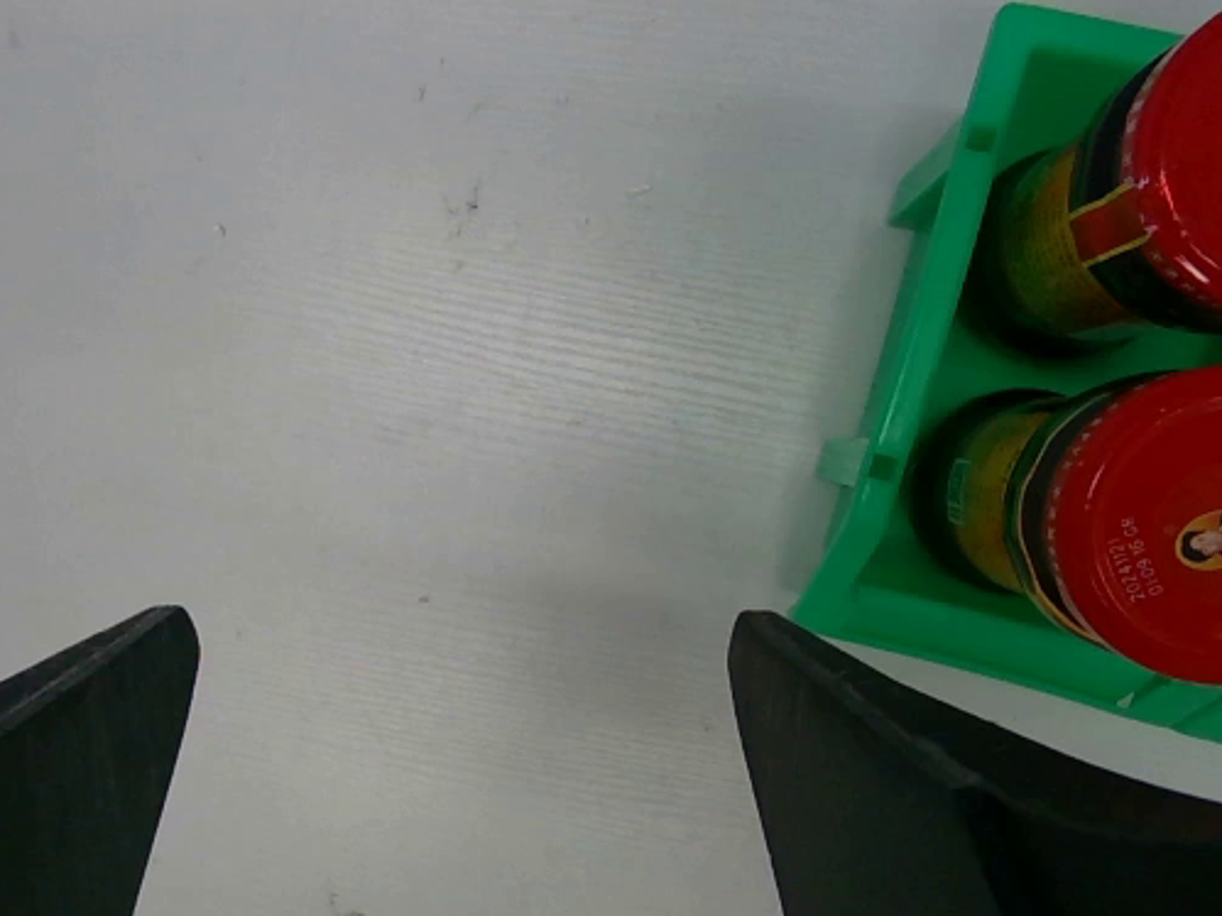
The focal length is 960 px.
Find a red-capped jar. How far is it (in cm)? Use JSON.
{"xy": [1130, 503], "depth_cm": 19.3}
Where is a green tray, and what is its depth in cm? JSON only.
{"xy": [1054, 64], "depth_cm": 24.8}
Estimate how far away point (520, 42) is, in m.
0.339
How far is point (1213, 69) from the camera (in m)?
0.185
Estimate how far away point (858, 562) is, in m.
0.271
